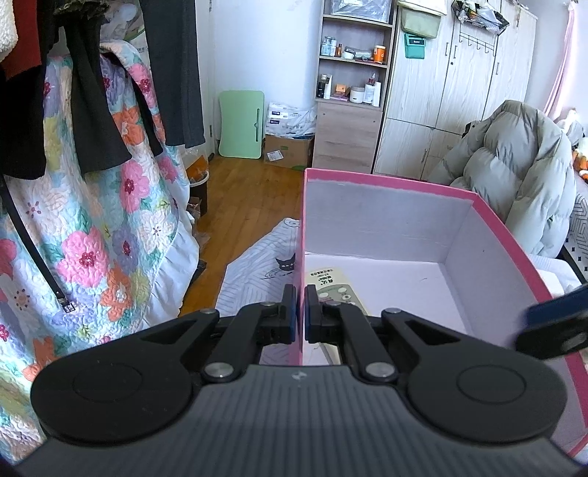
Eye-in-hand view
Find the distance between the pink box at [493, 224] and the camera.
About 0.8 ft.
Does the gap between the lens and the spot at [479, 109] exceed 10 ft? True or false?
False.
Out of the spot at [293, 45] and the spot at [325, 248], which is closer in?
It looks like the spot at [325, 248] is nearer.
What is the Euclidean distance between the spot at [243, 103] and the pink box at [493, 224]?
approx 7.0 ft
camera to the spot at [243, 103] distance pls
About 6.6 ft.
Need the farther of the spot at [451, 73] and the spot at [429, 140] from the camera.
Probably the spot at [429, 140].
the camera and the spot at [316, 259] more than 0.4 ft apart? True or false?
True.
